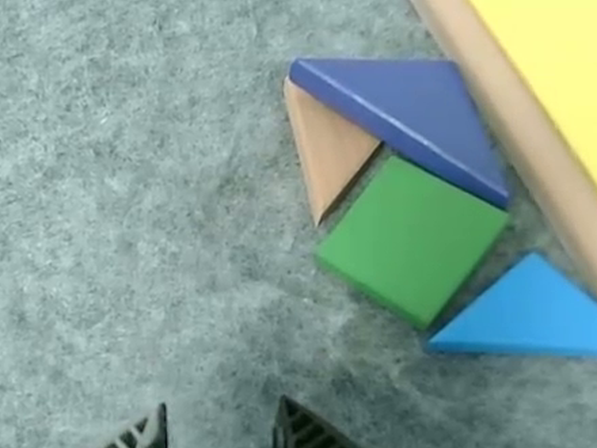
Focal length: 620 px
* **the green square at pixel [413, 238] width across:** 3.3 cm
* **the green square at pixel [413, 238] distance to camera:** 14.8 cm
